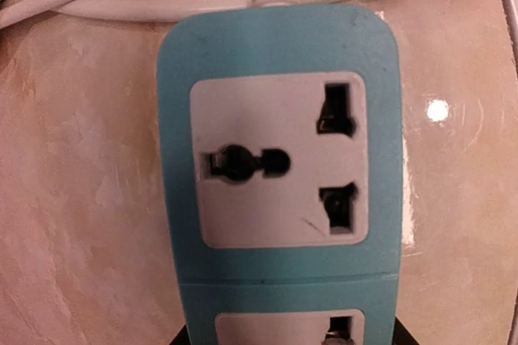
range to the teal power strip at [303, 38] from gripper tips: 0.08 m.
